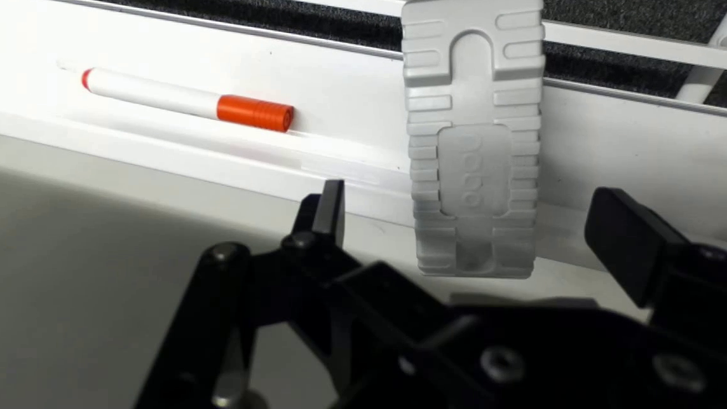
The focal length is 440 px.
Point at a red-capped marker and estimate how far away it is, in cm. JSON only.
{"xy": [187, 99], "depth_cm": 26.6}
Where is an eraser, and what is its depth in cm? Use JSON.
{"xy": [473, 142], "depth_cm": 17.7}
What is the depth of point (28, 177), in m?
0.692
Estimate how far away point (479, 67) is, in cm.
17.0
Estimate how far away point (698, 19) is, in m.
0.756
